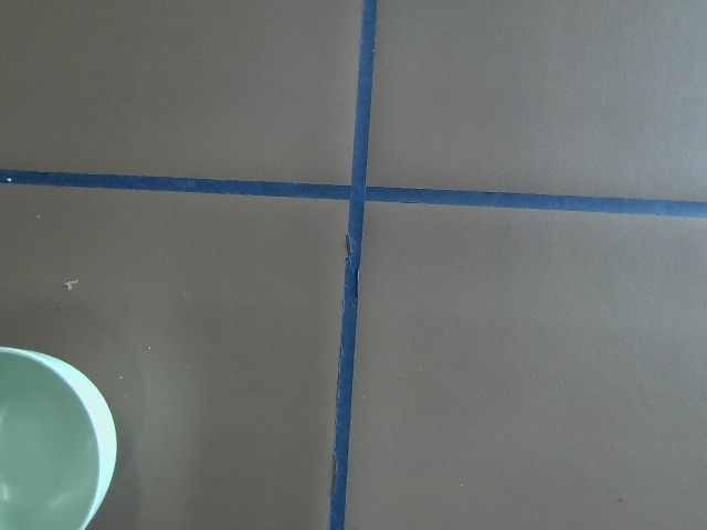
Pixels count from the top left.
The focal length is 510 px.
<question>Camera-to-pixel (179, 122) range? No need to be exact. Reply in plain English.</question>
<answer>In this image, the depth of pixel (179, 122) is roughly 363 mm.</answer>
<question>Estimate depth: pixel (14, 233). No need to be exact. Reply in plain English.</question>
<answer>Pixel (14, 233) has a depth from the camera of 367 mm.</answer>
<question>Tell me how far into the scene pixel (580, 43) sits, measured from the camera. No need to be exact. Reply in plain English.</question>
<answer>From the lens, pixel (580, 43) is about 348 mm away.</answer>
<question>What's the distance to pixel (167, 515) from the camera position? No need to be exact. Reply in plain English.</question>
<answer>Pixel (167, 515) sits 353 mm from the camera.</answer>
<question>In this picture, how far from the camera is pixel (292, 305)? No need to be exact. Reply in plain English.</question>
<answer>The estimated depth of pixel (292, 305) from the camera is 353 mm.</answer>
